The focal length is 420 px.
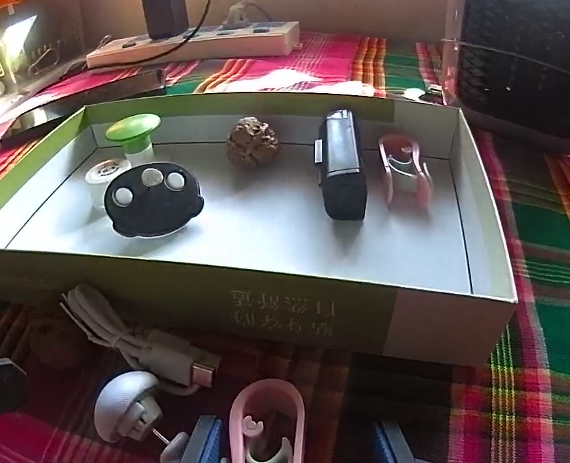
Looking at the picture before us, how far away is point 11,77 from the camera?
497 millimetres

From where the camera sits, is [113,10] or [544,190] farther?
[113,10]

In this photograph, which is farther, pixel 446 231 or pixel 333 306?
pixel 446 231

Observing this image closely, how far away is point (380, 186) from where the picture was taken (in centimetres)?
21.4

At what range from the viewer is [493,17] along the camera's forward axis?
0.726 ft

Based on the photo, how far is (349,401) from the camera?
0.127m

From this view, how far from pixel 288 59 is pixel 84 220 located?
28.6 centimetres

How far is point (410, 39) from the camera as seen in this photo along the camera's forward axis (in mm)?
495

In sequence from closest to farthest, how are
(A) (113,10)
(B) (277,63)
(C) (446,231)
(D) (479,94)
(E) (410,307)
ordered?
(E) (410,307)
(C) (446,231)
(D) (479,94)
(B) (277,63)
(A) (113,10)

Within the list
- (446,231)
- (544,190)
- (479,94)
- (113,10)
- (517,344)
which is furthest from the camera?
(113,10)

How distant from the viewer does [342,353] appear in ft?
0.463

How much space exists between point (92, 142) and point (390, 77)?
0.845 ft

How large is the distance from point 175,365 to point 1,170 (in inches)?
10.85

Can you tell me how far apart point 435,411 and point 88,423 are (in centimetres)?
11.9

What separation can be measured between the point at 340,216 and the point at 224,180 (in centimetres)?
7.0

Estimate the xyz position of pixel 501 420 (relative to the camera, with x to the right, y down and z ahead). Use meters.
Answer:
(0.072, 0.059, 0.116)

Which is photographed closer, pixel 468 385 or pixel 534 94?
pixel 468 385

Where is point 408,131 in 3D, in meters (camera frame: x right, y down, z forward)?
(0.069, -0.059, 0.229)

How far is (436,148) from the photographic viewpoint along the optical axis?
0.758 ft

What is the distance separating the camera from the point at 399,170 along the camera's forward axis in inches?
8.12

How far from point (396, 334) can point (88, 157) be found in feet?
0.784

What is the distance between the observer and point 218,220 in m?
0.200

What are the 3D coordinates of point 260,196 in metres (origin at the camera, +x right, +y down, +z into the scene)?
(-0.012, -0.018, 0.213)
